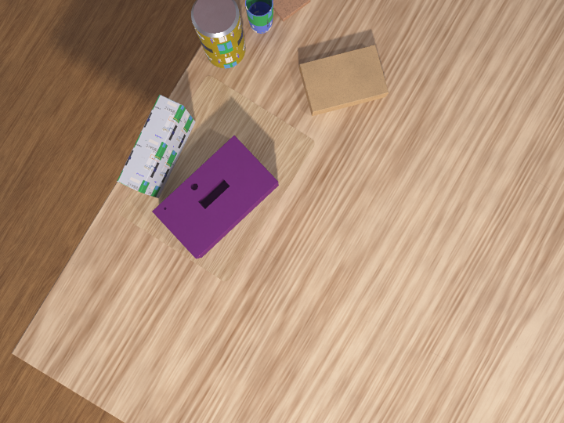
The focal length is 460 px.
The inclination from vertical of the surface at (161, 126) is 90 deg.
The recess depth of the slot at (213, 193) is 3 centimetres.
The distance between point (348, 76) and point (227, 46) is 19 centimetres.
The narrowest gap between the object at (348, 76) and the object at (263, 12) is 8 centimetres.
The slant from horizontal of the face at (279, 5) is 1 deg.
